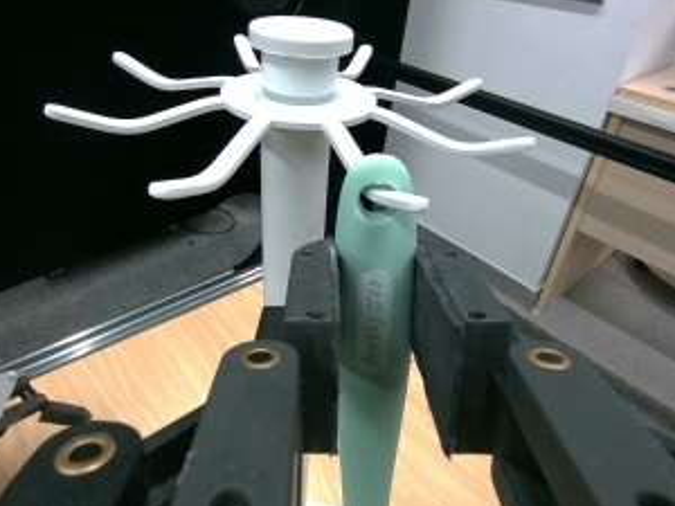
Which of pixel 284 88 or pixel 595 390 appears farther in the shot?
pixel 284 88

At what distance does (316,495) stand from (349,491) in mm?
345

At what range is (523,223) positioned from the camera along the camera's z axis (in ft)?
5.077

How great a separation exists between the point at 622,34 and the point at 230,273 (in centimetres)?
123.4

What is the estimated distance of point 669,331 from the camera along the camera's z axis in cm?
160.0

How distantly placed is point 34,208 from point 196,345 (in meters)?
0.974

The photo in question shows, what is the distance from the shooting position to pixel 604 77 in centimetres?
122.2

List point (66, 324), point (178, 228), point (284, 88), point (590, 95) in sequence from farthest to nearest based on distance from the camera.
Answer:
point (178, 228)
point (66, 324)
point (590, 95)
point (284, 88)

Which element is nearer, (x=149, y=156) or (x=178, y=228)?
(x=149, y=156)

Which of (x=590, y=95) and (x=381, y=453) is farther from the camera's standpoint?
(x=590, y=95)

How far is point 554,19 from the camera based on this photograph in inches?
49.71

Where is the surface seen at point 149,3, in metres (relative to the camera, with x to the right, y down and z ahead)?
(-0.474, -0.631, 1.216)

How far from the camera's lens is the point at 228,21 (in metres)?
1.398

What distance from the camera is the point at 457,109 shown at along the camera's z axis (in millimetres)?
1579

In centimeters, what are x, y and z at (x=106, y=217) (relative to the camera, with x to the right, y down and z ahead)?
(-69.8, -10.9, 146.7)

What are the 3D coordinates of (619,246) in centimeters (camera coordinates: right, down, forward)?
(79.6, -1.9, 138.1)

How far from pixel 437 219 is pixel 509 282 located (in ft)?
1.126

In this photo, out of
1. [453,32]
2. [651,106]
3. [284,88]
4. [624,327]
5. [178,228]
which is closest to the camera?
[284,88]

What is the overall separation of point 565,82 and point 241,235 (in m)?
1.177

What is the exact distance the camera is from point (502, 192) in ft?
5.125

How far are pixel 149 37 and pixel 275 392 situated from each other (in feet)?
4.656

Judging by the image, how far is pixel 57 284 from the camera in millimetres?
1536

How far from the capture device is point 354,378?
119 millimetres
